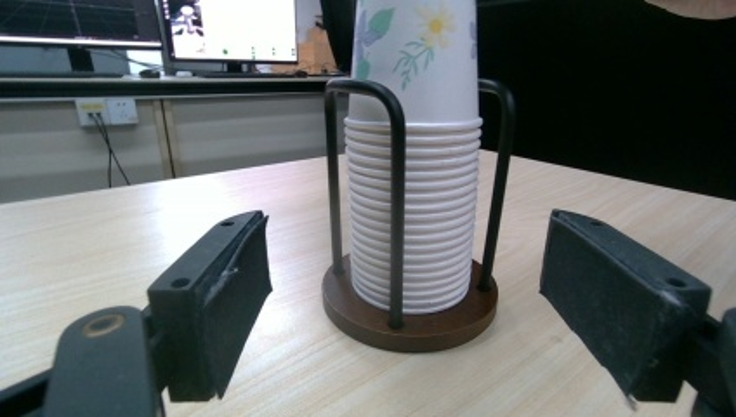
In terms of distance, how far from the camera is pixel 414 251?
18.9 cm

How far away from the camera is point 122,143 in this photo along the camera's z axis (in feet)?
4.38

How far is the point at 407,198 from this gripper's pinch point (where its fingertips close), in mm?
69

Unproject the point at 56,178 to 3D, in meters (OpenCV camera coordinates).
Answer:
(-1.031, -0.102, 1.233)

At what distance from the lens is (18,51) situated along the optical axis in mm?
1471

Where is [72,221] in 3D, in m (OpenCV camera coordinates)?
(-0.271, 0.011, 0.341)

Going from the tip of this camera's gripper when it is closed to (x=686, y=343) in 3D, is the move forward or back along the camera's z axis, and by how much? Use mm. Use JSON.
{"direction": "back", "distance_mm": 50}

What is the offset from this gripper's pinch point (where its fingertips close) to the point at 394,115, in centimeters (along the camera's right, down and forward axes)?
(0.1, -4.6, 4.3)

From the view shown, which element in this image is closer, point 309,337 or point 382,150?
point 382,150

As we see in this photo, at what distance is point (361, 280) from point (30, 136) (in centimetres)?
144.2

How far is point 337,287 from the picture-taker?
0.23 metres

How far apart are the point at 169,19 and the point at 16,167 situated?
83.2cm

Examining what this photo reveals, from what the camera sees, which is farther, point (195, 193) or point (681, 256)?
point (195, 193)

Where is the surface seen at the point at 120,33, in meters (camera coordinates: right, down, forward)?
(-1.009, -0.713, 1.520)

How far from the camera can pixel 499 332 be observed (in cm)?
20.7

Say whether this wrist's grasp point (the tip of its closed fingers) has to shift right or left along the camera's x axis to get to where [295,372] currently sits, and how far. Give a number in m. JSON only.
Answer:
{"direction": "left", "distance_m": 0.044}

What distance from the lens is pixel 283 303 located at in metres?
0.23

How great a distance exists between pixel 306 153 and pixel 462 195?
169.9cm

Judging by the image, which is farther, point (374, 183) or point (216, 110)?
point (216, 110)

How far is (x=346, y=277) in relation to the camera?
24.0 cm

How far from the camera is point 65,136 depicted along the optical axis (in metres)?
1.22

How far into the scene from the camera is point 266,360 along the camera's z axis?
18.4 centimetres

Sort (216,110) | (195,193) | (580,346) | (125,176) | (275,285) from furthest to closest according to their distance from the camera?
(216,110), (125,176), (195,193), (275,285), (580,346)

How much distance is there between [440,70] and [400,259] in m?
0.09

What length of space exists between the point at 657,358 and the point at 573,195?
1.369 ft

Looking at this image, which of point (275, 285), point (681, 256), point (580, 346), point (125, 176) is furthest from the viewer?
point (125, 176)

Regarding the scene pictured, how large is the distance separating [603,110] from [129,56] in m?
1.83
